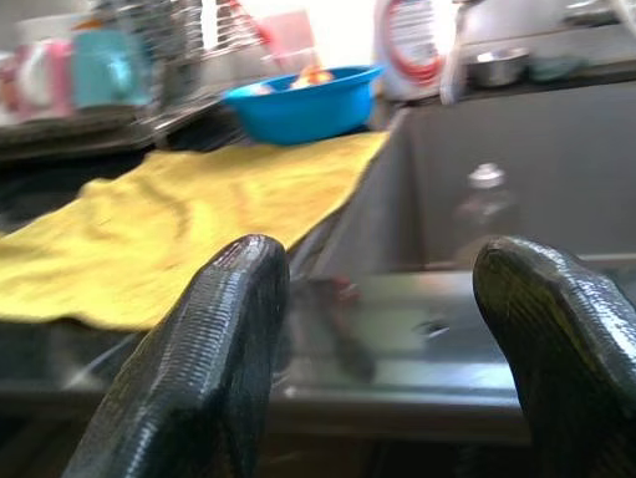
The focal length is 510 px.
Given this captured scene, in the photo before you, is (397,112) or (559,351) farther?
(397,112)

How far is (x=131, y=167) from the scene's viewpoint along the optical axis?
517 millimetres

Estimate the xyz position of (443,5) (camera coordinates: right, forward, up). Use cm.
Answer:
(14.0, 53.9, 26.1)

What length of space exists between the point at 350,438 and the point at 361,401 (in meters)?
0.02

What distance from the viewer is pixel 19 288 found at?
0.973 ft

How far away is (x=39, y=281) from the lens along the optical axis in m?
0.30

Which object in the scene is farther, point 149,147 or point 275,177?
point 149,147

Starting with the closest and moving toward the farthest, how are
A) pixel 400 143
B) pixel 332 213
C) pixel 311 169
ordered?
1. pixel 332 213
2. pixel 311 169
3. pixel 400 143

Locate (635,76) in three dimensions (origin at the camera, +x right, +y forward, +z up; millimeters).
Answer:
(340, 505, 174)

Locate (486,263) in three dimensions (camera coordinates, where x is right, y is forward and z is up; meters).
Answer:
(0.034, 0.099, -0.005)

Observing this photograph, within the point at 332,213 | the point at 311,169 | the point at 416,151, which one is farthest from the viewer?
the point at 416,151

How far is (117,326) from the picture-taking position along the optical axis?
0.778 feet

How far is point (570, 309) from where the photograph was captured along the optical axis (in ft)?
0.22

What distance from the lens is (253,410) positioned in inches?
2.93

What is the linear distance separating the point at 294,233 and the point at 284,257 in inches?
7.37

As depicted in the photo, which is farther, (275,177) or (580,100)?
(580,100)

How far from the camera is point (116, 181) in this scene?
0.47m

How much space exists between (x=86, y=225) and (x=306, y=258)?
199 millimetres

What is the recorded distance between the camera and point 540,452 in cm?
7.7

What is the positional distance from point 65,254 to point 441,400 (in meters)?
0.27

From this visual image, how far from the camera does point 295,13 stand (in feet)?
2.01

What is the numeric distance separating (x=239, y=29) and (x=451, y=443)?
54.7 centimetres

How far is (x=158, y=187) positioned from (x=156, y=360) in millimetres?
380
